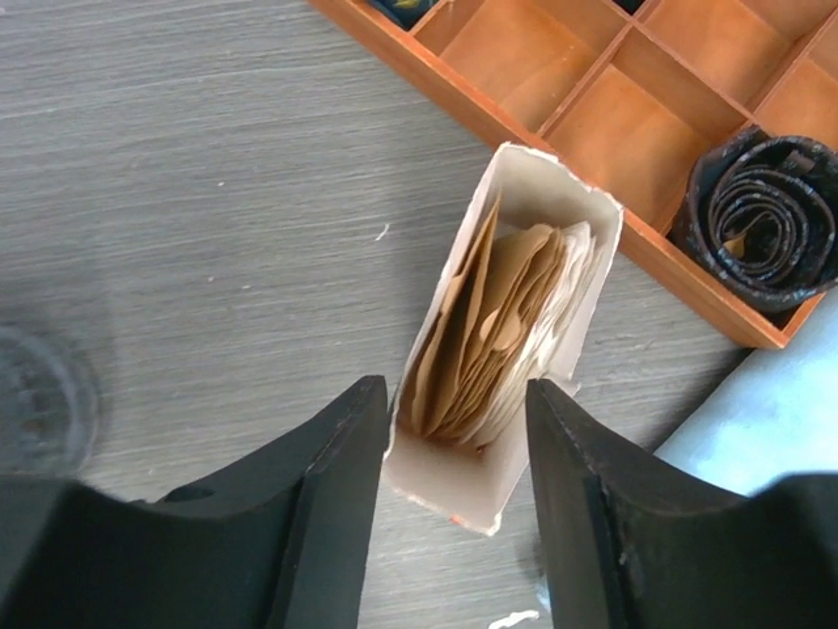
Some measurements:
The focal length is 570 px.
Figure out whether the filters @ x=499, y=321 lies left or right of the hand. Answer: Going by the photo, right.
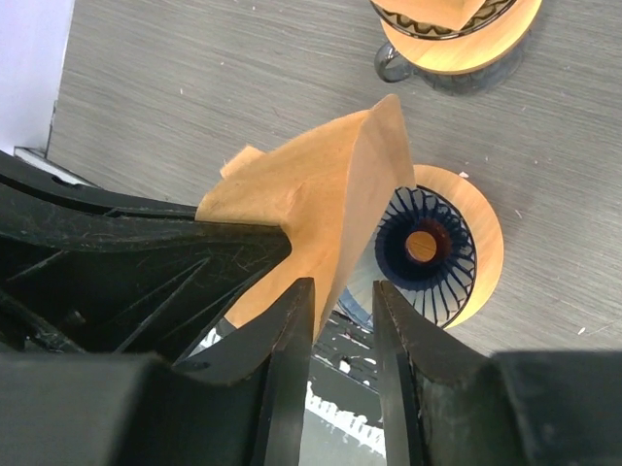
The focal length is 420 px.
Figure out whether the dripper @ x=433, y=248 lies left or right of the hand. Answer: Going by the photo, right.
